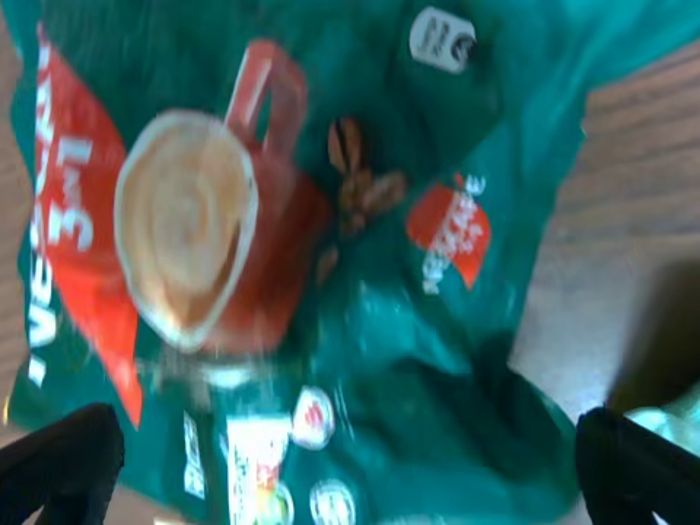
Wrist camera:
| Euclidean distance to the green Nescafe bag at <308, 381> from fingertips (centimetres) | 3.2 |
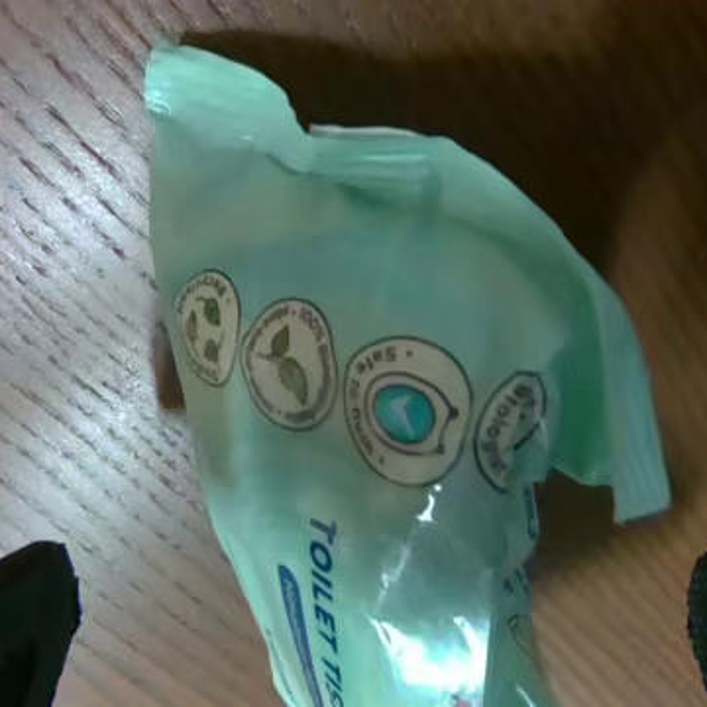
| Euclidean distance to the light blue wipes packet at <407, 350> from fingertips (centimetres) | 4.7 |
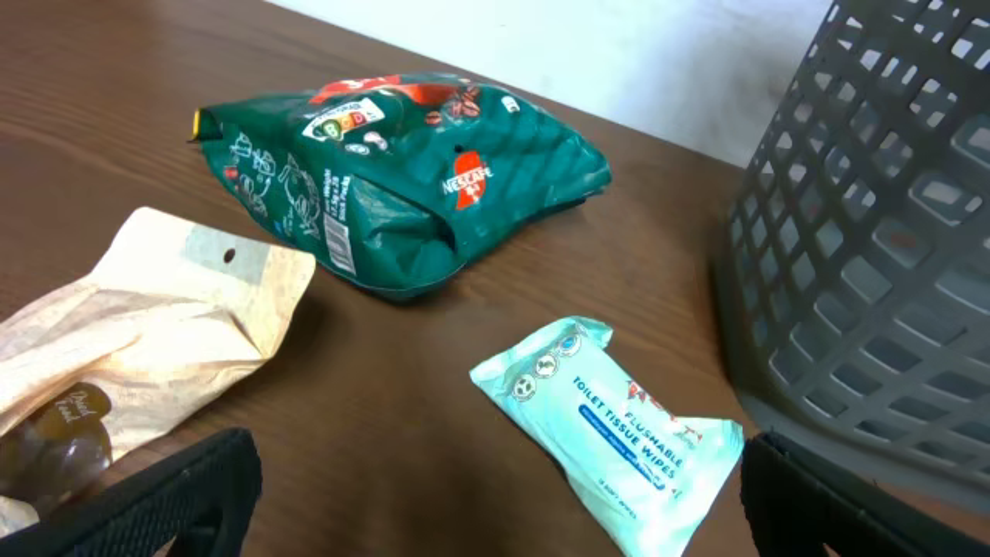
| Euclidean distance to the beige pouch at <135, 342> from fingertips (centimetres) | 17.0 |
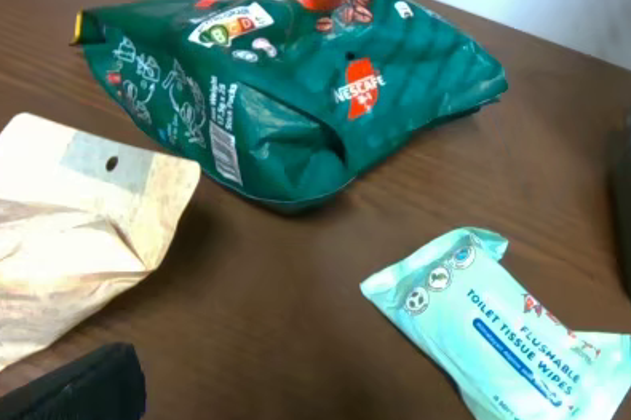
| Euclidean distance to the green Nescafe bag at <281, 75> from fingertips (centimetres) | 21.1 |
